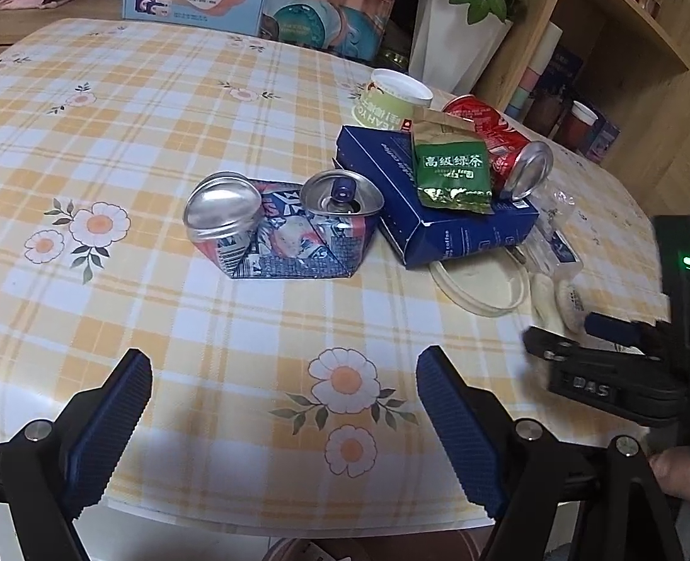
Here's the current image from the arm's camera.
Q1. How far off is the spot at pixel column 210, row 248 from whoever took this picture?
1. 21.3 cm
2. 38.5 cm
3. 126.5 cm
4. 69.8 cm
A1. 1.

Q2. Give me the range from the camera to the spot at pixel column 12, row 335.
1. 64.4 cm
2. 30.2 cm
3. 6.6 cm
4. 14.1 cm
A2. 4.

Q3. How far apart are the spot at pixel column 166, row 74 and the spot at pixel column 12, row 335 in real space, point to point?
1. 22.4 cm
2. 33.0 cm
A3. 2.

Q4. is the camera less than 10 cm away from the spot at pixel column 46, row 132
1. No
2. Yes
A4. 1.

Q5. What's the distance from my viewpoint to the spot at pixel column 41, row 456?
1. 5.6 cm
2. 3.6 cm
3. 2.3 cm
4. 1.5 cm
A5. 1.

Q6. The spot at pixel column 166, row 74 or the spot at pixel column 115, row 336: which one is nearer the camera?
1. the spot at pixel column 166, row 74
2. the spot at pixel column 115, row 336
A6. 2.

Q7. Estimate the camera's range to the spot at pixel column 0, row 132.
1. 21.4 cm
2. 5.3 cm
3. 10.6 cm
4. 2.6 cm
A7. 1.

